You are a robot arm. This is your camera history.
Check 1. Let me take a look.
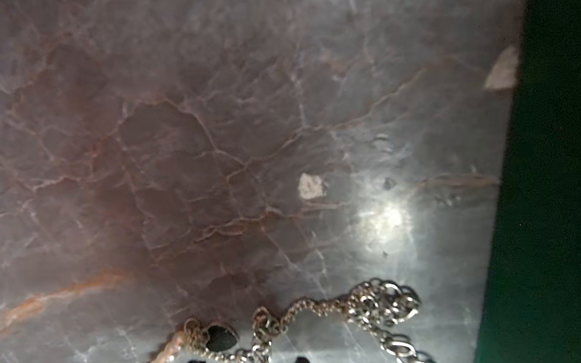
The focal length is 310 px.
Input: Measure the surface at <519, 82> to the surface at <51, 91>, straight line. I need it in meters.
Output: About 0.109 m
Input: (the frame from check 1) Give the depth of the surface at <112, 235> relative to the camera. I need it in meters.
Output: About 0.086 m
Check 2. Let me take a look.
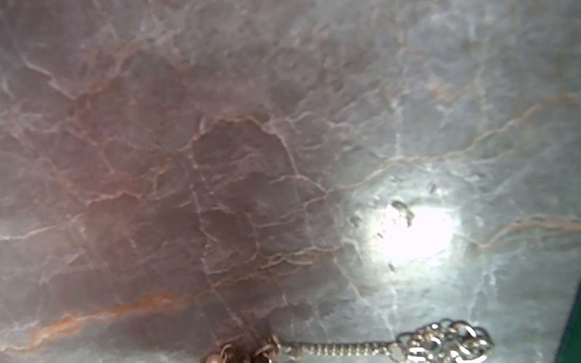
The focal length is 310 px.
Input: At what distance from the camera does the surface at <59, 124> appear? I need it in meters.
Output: About 0.069 m
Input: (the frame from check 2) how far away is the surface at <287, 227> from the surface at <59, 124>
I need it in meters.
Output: About 0.060 m
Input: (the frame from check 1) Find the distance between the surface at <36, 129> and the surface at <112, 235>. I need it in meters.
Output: About 0.033 m
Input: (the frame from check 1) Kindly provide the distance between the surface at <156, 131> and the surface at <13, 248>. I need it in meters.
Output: About 0.062 m
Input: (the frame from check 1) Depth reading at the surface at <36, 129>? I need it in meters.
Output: About 0.075 m
